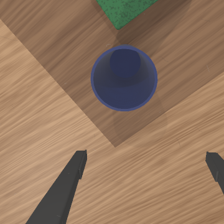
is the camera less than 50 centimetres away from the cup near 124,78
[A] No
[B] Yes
[B] Yes
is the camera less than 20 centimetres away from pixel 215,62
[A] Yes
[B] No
[B] No
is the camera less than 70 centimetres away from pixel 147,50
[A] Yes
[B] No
[A] Yes
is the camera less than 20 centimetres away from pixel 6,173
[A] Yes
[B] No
[B] No
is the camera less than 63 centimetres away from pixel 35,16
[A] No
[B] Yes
[B] Yes
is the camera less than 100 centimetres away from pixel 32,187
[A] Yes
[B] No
[A] Yes
